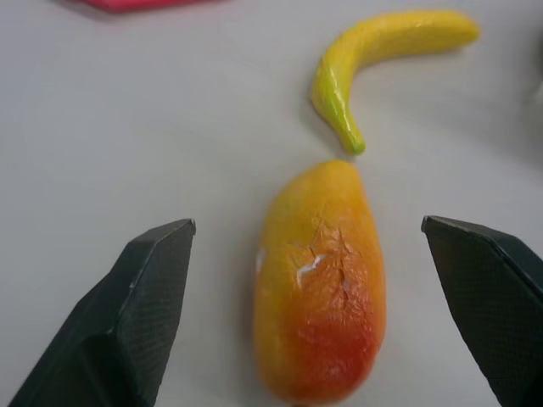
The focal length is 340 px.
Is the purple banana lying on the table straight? The banana is yellow, not purple, and it is curved.
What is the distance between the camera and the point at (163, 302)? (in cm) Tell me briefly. Somewhere near 7 centimeters.
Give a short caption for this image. A robot gripper reaches toward toy-like fruit on a pale tabletop.
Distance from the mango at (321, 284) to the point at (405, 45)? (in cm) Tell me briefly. Around 20 centimeters, point to point.
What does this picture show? Two dark gripper fingers are on either side of an orange-red, mango-like fruit on a pale surface, with a small banana beyond it and part of a red object at the top edge.
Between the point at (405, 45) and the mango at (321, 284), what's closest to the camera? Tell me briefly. The mango at (321, 284) is the nearer one.
